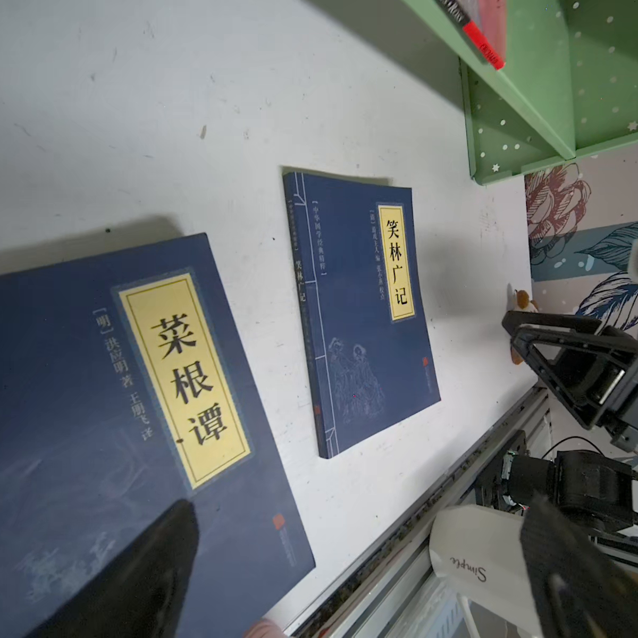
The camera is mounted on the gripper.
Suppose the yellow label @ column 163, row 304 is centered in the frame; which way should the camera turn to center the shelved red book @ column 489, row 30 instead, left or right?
right
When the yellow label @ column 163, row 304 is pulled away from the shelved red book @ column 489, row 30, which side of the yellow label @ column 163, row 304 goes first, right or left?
left
